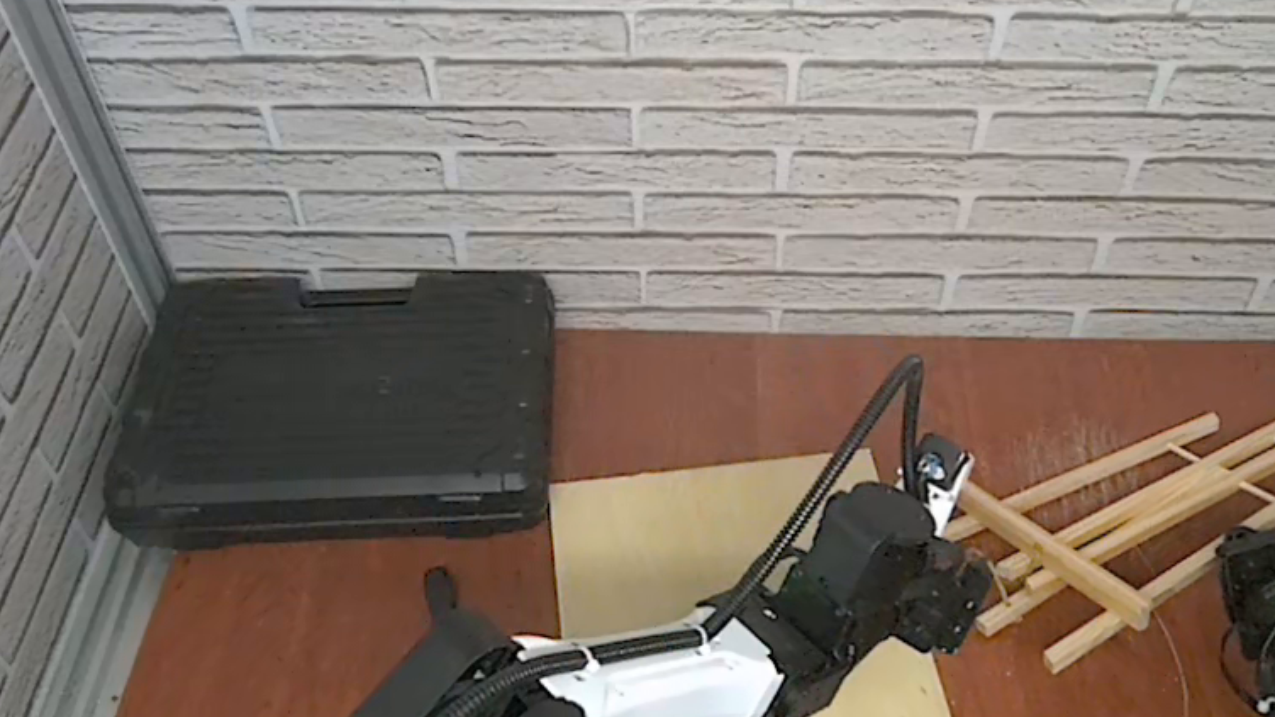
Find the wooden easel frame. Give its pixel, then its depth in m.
(1128, 529), 1.048 m
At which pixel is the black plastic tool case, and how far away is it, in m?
(268, 414), 1.073 m
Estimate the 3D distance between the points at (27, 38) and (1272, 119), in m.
1.04
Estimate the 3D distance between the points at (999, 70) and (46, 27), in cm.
77.6
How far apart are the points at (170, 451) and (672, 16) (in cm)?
56.6
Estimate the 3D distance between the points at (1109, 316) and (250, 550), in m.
0.86
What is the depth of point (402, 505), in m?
1.04
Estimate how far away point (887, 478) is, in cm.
111.8
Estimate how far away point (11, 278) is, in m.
0.97
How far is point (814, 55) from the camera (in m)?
1.03
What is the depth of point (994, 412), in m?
1.19
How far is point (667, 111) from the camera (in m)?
1.07
